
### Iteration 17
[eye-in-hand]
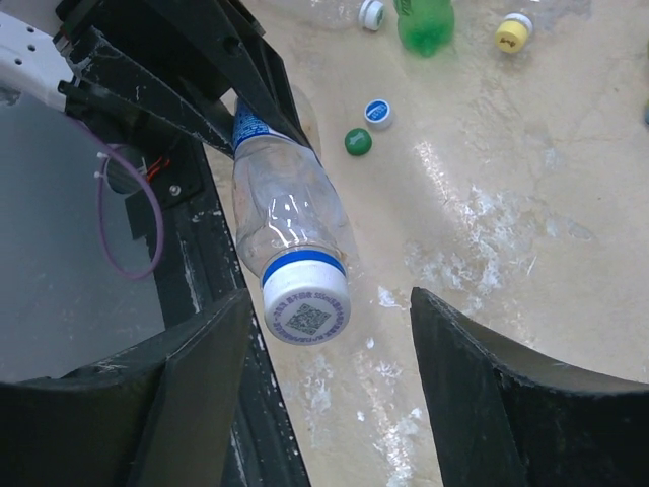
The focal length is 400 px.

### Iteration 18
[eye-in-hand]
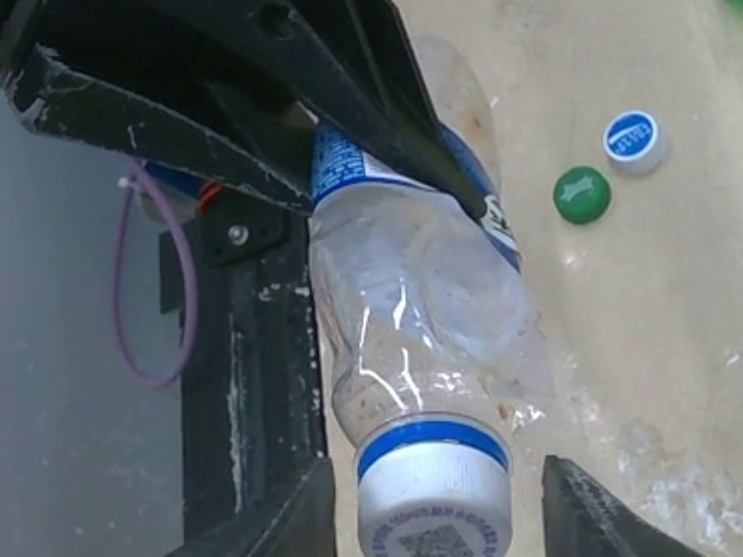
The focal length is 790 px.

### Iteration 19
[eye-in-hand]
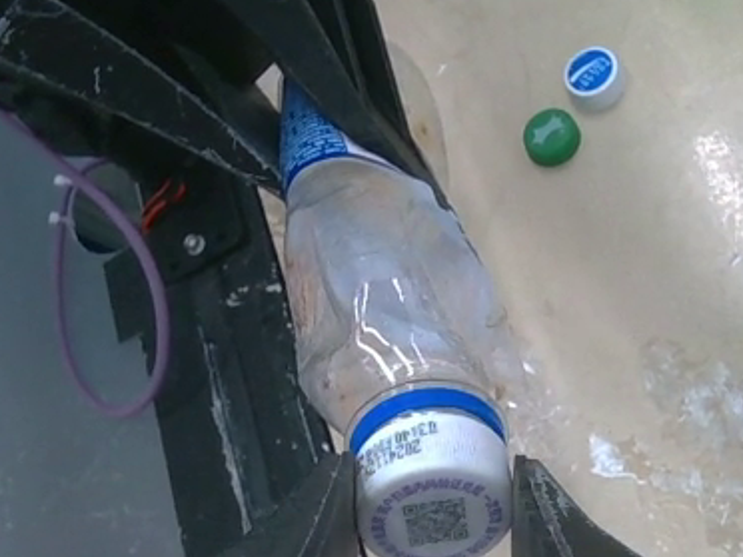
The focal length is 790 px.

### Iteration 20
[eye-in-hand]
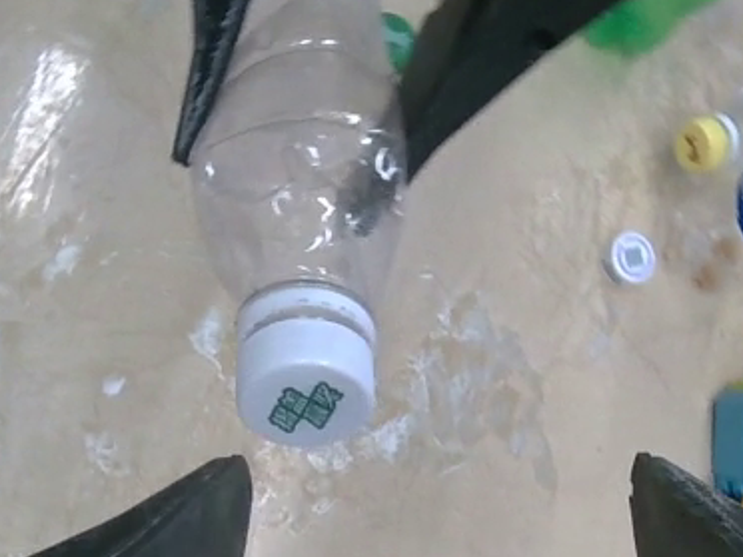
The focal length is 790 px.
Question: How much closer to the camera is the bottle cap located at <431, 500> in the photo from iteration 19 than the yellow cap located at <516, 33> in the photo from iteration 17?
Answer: 24.6 cm.

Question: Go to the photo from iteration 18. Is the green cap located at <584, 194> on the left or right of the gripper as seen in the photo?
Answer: Right.

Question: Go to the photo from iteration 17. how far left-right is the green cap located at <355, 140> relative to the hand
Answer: Right by 2.6 cm.

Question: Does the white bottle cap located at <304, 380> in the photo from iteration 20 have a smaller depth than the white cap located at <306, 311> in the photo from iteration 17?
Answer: No.

